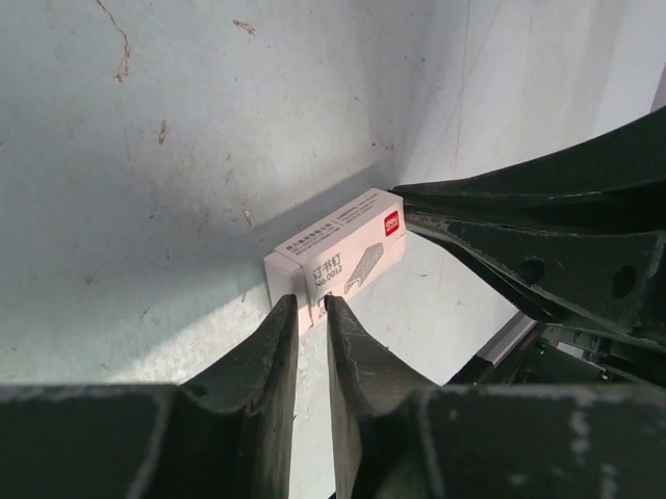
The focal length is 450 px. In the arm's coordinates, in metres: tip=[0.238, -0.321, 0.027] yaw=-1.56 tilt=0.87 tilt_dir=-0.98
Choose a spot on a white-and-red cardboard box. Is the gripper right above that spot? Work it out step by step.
White-and-red cardboard box: at (339, 254)
Spot straight below the gripper: (304, 300)
Gap right in the image ≈ 0.017 m
Gap up in the image ≈ 0.012 m
Image right, in the arm's axes = (cos(yaw), sin(yaw)) = (cos(-1.56), sin(-1.56)) = (0.011, -1.000)
Image up, in the arm's axes = (-sin(yaw), cos(yaw)) = (1.000, 0.011)
Move = gap right · image right + gap up · image up = 0.017 · (0.011, -1.000) + 0.012 · (1.000, 0.011) = (0.012, -0.017) m
New position = tip + move = (0.238, -0.321) + (0.012, -0.017) = (0.250, -0.338) m
Length of the move = √(0.012² + (-0.017)²) = 0.021 m
Lined up (within 0.02 m)? 0.021 ≥ 0.02, so no
